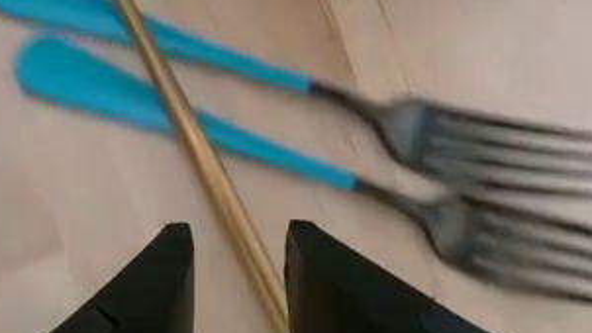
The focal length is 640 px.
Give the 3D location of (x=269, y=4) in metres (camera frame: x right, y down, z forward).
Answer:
(-0.008, -0.048, 0.190)

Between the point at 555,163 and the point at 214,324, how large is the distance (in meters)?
0.11

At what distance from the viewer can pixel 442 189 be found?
0.624 ft

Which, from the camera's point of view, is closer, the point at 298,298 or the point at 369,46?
the point at 298,298

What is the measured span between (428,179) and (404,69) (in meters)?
0.03

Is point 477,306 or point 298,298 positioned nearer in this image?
point 298,298

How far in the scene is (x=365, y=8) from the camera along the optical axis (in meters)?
0.20

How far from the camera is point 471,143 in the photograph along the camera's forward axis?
0.19 m

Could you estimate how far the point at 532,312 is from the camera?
0.620ft

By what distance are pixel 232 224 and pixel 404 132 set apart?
5.7cm

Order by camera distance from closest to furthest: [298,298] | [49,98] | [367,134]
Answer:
[298,298] < [49,98] < [367,134]

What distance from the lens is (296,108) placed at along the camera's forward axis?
0.18 m

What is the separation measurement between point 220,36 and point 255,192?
0.05 m

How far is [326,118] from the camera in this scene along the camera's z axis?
7.34 inches

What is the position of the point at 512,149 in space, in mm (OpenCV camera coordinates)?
(61, -5, 198)

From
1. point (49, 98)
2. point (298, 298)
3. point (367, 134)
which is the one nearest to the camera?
point (298, 298)

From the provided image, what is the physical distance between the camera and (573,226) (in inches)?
7.76

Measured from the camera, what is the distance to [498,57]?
0.20 metres

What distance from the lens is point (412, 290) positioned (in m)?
0.09

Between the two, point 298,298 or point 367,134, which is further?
point 367,134

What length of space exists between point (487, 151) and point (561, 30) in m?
0.05

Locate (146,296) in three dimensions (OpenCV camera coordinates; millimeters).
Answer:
(-18, 15, 75)
